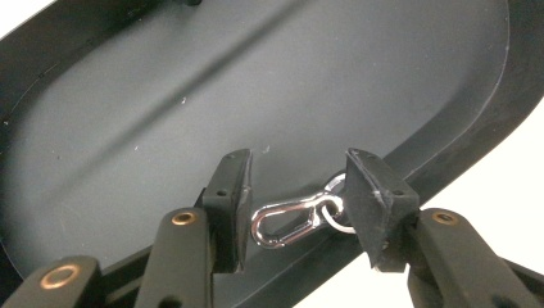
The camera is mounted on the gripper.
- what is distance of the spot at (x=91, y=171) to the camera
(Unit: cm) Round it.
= 14
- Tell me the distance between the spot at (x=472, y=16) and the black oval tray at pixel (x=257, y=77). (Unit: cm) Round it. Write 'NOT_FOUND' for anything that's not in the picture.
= 12
